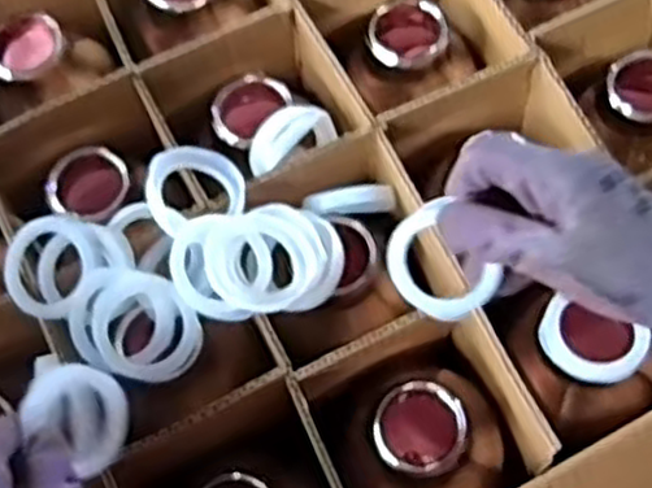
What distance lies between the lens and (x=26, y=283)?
53.3 centimetres

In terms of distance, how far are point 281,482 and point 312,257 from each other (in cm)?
13.6

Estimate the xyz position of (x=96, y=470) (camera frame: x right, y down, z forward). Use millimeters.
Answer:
(-124, 122, 476)

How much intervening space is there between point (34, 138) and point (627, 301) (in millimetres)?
397

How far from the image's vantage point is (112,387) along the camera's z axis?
1.576ft

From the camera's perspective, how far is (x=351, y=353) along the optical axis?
1.671 feet

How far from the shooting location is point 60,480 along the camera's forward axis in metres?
0.41

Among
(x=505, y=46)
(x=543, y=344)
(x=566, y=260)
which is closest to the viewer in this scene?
(x=566, y=260)

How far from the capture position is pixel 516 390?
49.7 cm

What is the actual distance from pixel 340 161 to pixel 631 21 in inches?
8.76

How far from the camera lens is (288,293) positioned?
503 mm

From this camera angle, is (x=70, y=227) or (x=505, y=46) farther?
(x=505, y=46)

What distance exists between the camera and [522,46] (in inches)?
23.19

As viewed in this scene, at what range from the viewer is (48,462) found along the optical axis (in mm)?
423

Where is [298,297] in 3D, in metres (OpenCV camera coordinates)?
(-0.016, 0.031, 0.504)

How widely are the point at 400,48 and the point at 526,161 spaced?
23.8cm

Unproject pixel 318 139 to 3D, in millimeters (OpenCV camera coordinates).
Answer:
(-4, -67, 587)

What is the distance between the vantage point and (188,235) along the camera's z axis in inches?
19.91

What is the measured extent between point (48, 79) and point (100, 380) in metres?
0.25

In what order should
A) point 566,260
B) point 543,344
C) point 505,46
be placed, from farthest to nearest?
point 505,46, point 543,344, point 566,260

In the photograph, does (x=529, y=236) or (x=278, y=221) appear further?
(x=278, y=221)

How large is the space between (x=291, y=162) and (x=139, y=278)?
0.12 meters

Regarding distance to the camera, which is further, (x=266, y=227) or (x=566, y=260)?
(x=266, y=227)
